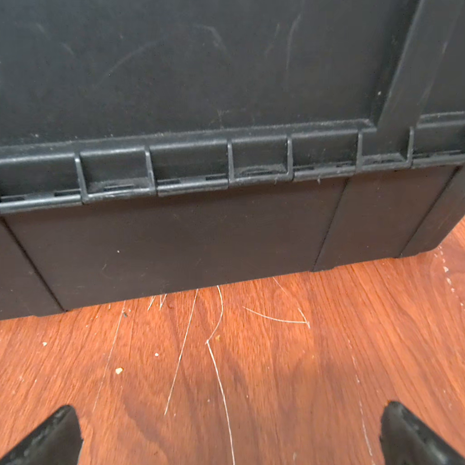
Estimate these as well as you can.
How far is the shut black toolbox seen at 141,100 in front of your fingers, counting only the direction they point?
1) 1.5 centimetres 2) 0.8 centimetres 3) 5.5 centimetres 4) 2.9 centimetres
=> 3)
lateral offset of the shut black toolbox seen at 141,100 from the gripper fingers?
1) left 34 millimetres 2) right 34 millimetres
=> 1)
